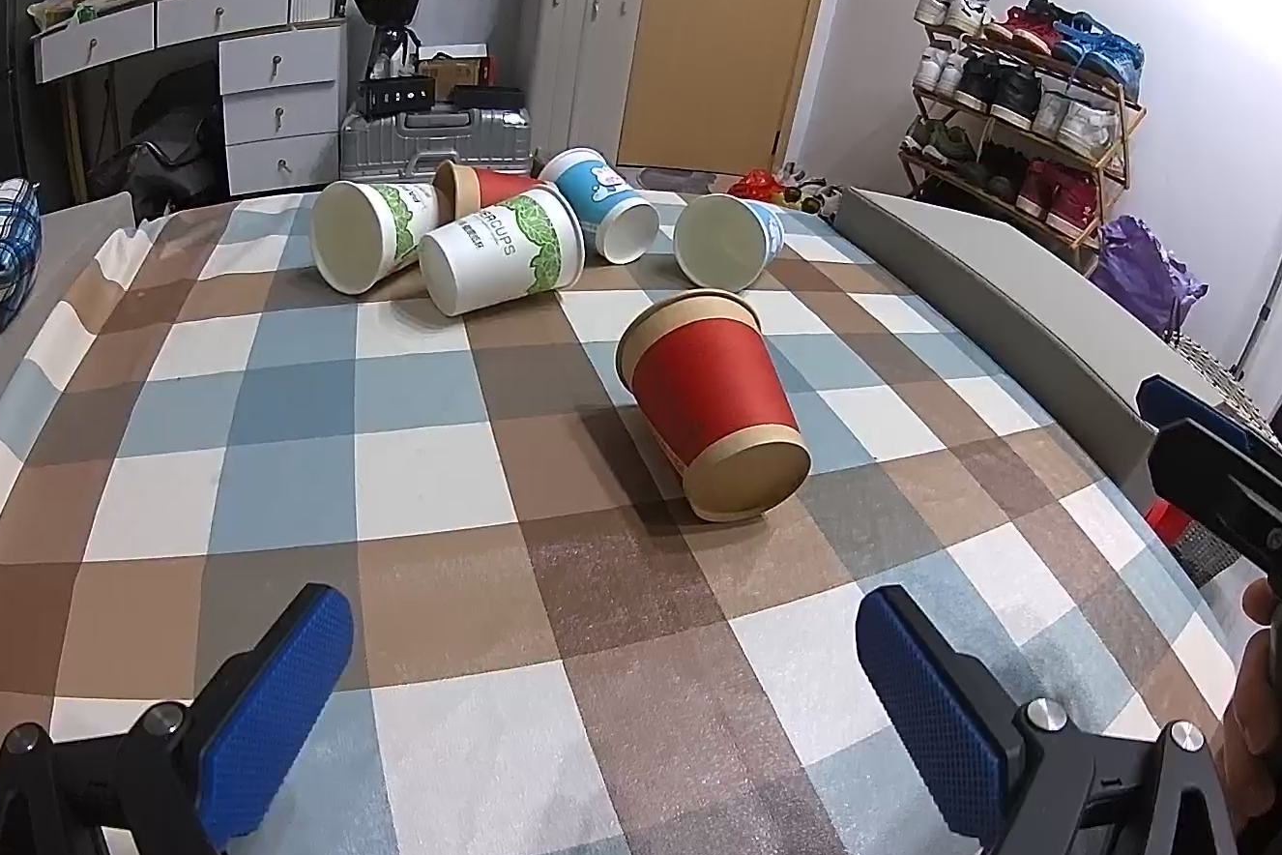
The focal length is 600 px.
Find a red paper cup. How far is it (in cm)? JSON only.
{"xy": [715, 406], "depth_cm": 22.3}
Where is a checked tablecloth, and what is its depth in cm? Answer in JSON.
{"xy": [450, 537], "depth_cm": 21.7}
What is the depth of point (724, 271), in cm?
40.8
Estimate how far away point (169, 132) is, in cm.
124.6
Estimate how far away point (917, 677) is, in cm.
8.2
